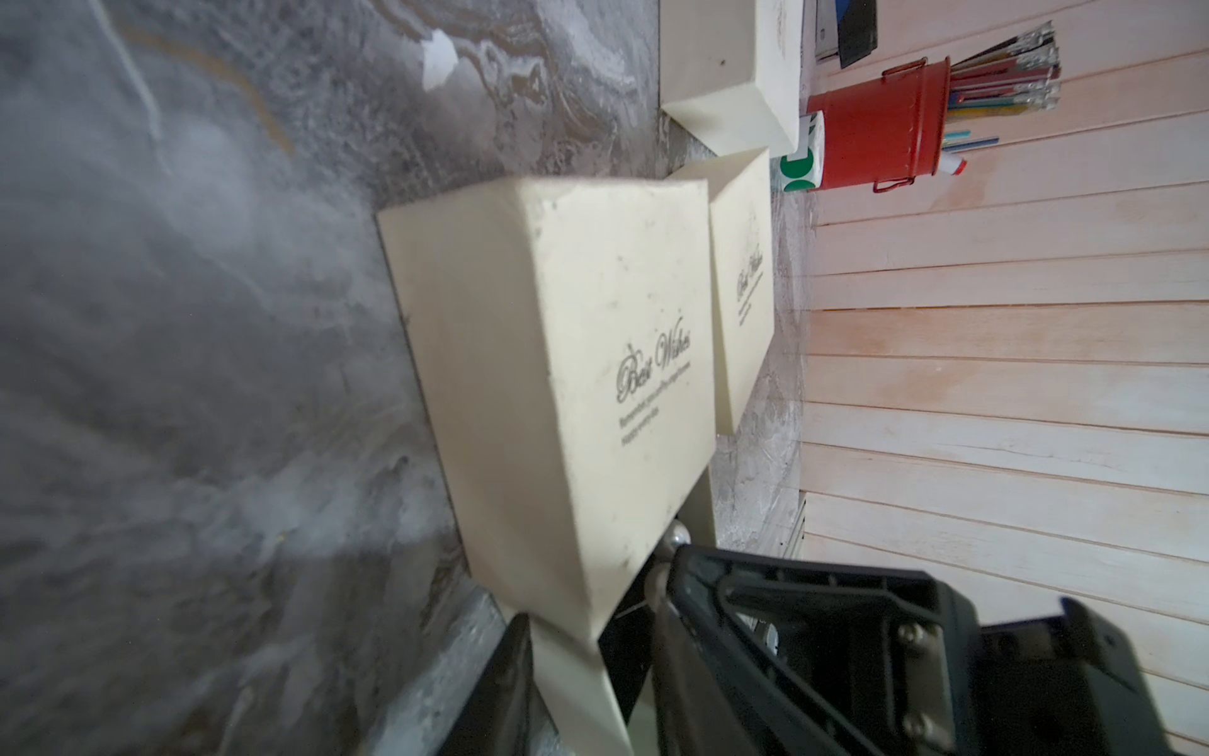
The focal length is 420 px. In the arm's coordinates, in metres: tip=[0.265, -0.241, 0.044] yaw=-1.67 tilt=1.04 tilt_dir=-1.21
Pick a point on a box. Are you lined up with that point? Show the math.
Box: pixel (728, 43)
Going straight down, the gripper lands at: (503, 589)
Gap right in the picture: about 0.078 m
Gap up in the picture: about 0.157 m
Picture right, in the arm's axes = (cos(yaw), sin(yaw)) = (cos(-1.67), sin(-1.67)) = (-0.099, -0.995)
Picture up, in the arm's axes = (-sin(yaw), cos(yaw)) = (0.995, -0.099)
Move = gap right * picture right + gap up * picture up = 0.078 * (-0.099, -0.995) + 0.157 * (0.995, -0.099) = (0.148, -0.093) m
Target = tip + move = (0.265, -0.241) + (0.148, -0.093) = (0.413, -0.334) m
Length of the move = sqrt(0.148^2 + (-0.093)^2) = 0.175 m
Lined up (within 0.02 m)? 0.175 >= 0.02, so no
